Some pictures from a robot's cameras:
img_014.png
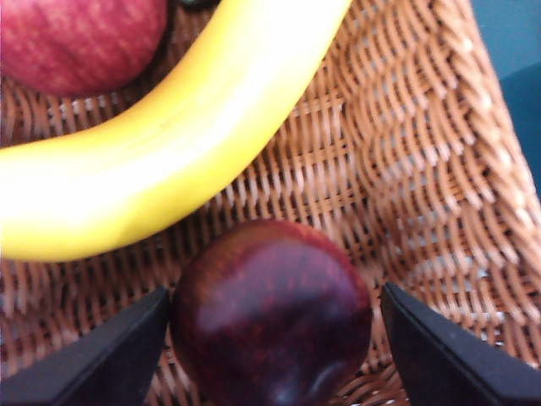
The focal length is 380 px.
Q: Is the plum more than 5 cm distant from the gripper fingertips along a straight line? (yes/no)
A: no
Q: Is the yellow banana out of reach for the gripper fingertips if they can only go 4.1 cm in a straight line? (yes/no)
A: yes
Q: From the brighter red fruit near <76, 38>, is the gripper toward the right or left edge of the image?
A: right
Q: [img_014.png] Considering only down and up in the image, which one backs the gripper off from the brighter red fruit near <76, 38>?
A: down
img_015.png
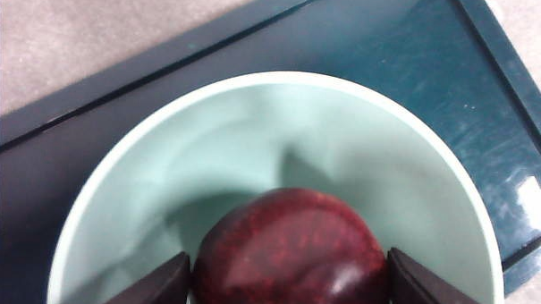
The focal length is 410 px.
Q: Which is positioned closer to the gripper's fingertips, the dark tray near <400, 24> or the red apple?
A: the red apple
